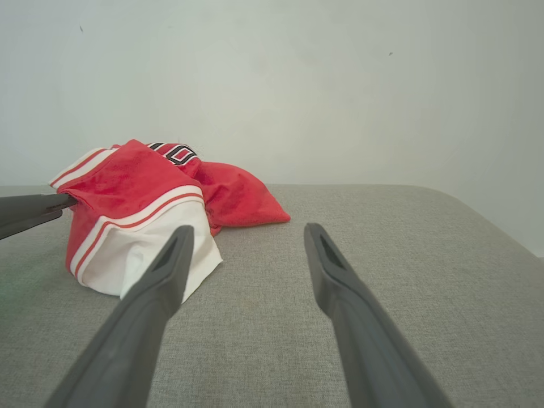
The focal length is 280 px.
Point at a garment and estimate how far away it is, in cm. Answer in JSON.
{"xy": [146, 190], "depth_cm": 26.5}
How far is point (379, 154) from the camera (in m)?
0.606
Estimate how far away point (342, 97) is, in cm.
55.1
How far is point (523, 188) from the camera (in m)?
0.635
